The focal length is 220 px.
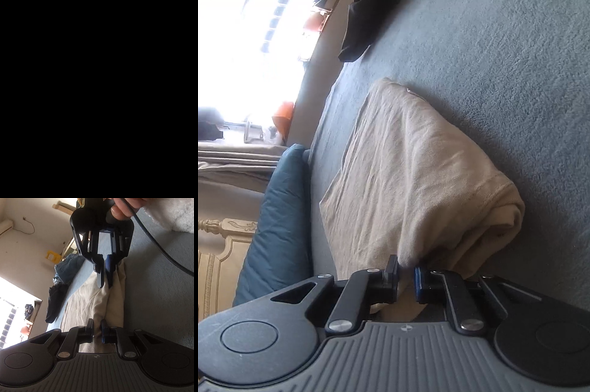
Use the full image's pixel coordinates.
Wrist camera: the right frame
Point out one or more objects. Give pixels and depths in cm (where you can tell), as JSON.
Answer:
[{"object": "teal pillow", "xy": [279, 220], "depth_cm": 68.0}, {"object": "grey fleecy bedspread", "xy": [544, 105], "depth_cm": 10.5}, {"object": "beige garment", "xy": [415, 168], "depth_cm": 12.9}, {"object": "bright window", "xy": [243, 51]}, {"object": "carved cream headboard", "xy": [206, 272]}]

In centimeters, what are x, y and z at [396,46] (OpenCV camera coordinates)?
(0.1, -25.0, 31.6)

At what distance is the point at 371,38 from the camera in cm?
45.1

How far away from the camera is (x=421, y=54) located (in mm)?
242

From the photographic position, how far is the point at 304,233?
680 millimetres

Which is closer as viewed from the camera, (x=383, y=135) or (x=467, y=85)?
(x=467, y=85)

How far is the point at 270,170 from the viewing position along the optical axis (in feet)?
4.53

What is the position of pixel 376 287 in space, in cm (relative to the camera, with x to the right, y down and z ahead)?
(-0.7, 3.8, 8.7)

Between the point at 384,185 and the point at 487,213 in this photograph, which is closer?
the point at 487,213

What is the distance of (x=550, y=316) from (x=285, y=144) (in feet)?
6.12

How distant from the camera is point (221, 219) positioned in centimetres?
124.1

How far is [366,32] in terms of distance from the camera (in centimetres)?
43.4

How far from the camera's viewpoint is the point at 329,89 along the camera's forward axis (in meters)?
1.40

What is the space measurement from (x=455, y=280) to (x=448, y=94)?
0.547 ft

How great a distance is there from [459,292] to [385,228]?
0.09m

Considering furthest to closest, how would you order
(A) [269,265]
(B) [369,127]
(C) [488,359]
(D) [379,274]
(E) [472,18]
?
(A) [269,265] → (B) [369,127] → (E) [472,18] → (D) [379,274] → (C) [488,359]

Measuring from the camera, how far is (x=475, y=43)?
0.530 feet

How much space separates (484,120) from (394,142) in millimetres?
81
